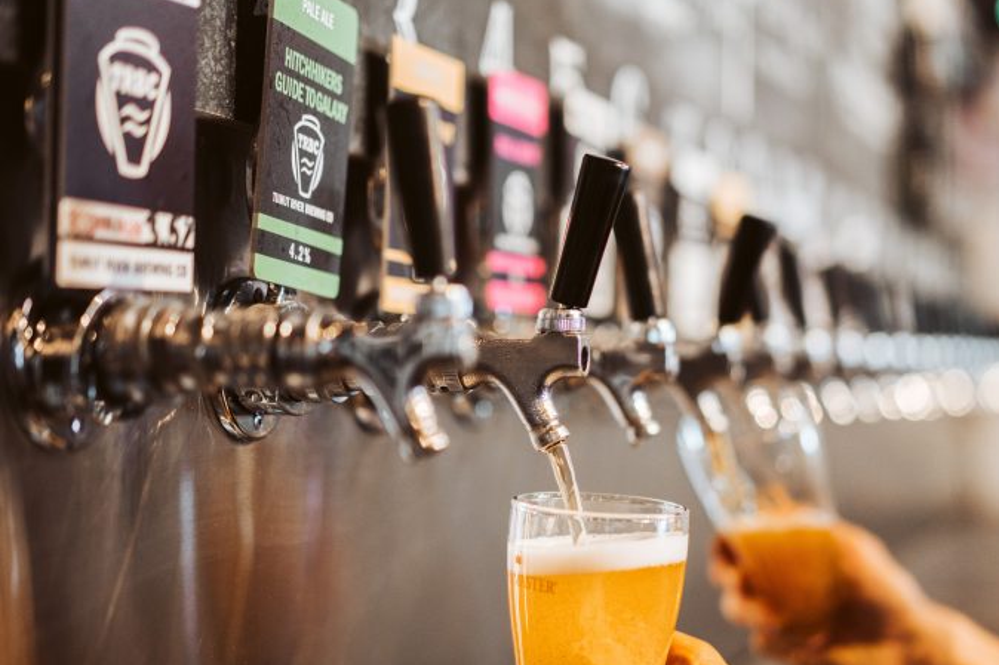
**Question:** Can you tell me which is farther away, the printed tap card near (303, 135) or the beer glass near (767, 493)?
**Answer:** beer glass

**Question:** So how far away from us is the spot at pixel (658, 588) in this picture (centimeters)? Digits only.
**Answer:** 79.6

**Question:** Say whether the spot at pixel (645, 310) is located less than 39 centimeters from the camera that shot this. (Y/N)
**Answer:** N

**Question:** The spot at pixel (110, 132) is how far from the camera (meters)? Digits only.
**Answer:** 0.739

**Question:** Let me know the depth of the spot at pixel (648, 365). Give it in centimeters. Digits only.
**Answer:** 85.4

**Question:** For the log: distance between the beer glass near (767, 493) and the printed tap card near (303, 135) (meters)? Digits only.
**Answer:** 0.477

